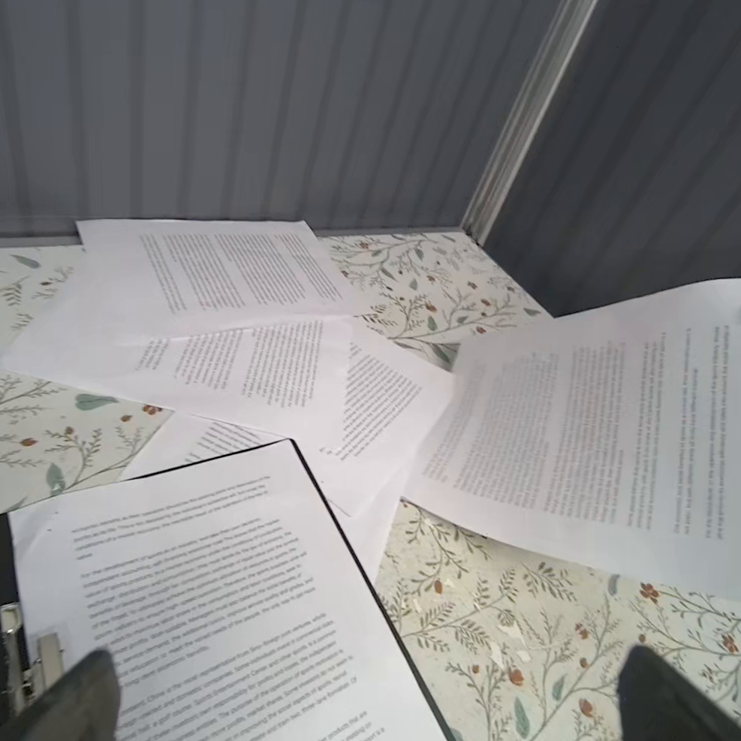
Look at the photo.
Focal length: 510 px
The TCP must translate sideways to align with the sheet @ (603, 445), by 185 mm right.
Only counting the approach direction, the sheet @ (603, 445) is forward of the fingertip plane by 263 mm.
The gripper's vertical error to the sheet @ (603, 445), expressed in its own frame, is 122 mm down.
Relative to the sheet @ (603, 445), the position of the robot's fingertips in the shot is lower.
